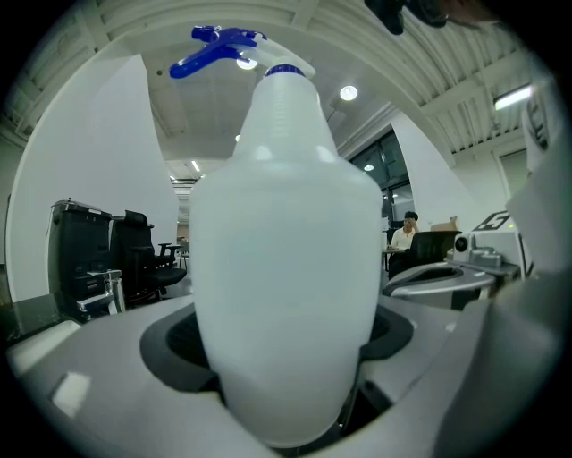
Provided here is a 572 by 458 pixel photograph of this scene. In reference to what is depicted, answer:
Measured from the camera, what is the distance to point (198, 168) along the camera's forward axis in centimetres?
668.3

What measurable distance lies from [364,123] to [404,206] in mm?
3056

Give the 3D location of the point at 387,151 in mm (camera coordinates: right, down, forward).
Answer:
(3522, -2651, 3649)

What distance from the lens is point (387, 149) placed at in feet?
11.93

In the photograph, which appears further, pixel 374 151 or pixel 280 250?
pixel 374 151

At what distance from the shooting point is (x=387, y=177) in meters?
3.70

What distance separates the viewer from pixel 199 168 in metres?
6.65

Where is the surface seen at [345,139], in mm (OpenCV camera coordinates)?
(2380, -3511, 4560)

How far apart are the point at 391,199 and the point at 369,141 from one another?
2.31m

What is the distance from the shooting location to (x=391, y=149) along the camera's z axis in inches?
137.63

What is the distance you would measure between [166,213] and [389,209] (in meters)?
6.39

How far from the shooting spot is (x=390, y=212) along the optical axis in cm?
362.6

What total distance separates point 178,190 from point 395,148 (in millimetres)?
9267

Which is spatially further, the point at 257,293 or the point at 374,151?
the point at 374,151

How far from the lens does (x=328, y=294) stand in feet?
0.15

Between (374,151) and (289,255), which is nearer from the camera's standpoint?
(289,255)

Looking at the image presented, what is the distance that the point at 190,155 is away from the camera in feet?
18.09
